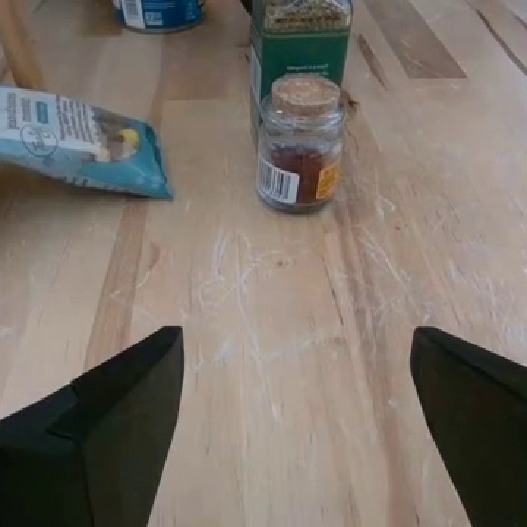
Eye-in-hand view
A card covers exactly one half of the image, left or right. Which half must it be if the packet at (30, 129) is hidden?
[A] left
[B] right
A
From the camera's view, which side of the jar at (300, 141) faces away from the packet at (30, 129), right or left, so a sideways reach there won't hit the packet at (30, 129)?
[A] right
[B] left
A
